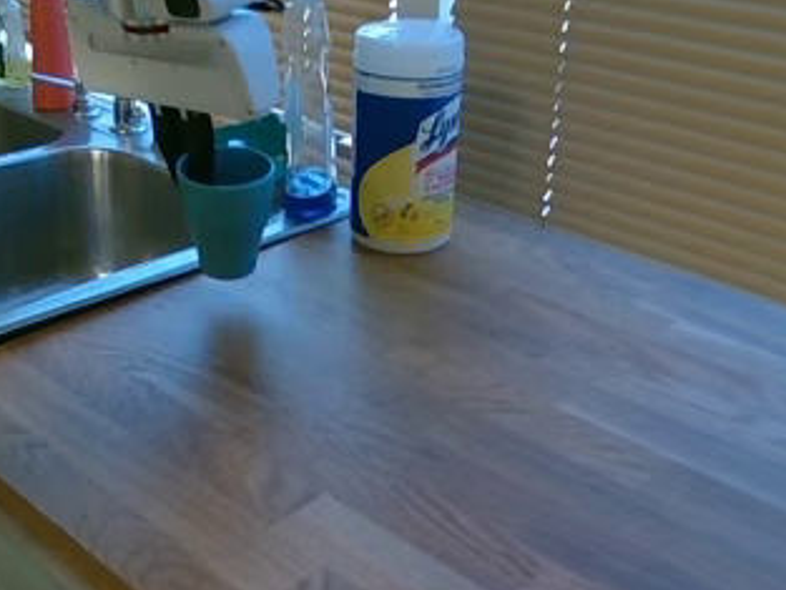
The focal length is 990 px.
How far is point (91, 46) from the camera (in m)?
0.83
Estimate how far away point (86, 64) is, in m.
0.84
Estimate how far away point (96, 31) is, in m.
0.82
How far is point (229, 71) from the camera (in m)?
0.75
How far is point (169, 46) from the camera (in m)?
0.78
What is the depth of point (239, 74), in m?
0.74
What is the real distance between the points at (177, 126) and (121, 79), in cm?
6.0
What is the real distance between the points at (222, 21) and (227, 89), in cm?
5.3
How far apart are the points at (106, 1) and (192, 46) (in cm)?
7.1
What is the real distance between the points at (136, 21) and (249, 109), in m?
0.11
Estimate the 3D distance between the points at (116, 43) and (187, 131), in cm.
8.8
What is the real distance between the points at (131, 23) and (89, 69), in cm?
9.2
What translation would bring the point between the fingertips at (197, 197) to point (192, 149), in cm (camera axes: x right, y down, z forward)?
0.2, -3.1, -4.6
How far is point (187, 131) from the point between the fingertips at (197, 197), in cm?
7.0
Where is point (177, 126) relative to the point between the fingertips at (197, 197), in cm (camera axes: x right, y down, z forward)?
-1.0, -4.9, -5.1
